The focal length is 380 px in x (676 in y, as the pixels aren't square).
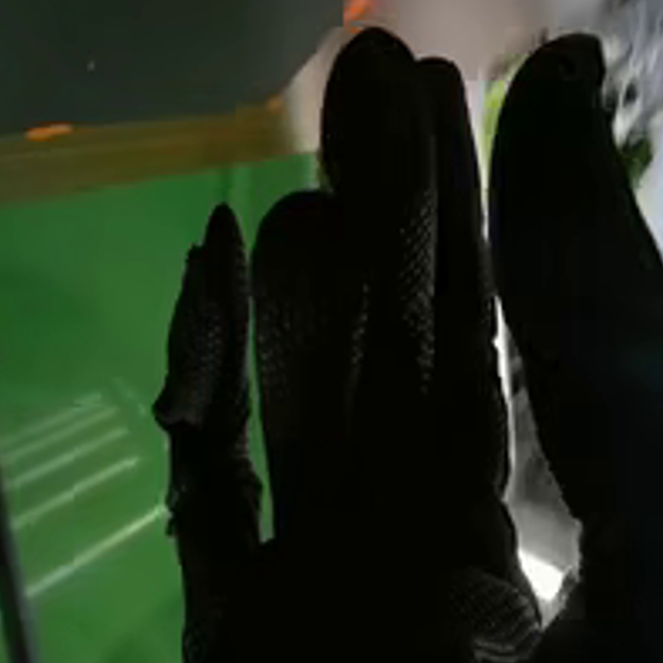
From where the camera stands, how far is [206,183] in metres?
1.311

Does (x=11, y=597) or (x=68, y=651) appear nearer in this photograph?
(x=11, y=597)

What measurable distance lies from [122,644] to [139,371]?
0.461 meters

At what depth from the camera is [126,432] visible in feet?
3.789

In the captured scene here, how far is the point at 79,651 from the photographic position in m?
1.084

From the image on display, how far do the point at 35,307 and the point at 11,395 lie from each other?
5.46 inches

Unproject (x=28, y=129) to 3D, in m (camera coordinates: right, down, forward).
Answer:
(-0.178, -0.067, 0.231)

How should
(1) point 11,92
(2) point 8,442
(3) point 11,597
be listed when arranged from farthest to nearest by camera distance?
1. (2) point 8,442
2. (3) point 11,597
3. (1) point 11,92

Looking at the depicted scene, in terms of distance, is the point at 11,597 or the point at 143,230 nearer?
the point at 11,597

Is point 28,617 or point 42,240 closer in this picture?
point 28,617

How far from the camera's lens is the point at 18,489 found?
1020 mm

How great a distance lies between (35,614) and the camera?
1.030 meters

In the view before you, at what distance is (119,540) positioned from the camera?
114.3 cm

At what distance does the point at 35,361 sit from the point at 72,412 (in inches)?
4.49

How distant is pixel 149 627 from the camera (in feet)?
3.894

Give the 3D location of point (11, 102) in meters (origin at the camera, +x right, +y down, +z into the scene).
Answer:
(-0.165, -0.067, 0.204)

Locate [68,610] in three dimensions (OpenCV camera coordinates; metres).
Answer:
(-0.731, 0.438, 1.071)

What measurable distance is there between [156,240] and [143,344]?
0.188 meters

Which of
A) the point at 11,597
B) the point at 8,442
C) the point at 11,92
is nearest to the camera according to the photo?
the point at 11,92

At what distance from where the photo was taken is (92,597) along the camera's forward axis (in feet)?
3.622

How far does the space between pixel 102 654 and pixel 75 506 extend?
0.851 ft

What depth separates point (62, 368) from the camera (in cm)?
107.3

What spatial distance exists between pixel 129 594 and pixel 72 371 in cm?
40.6
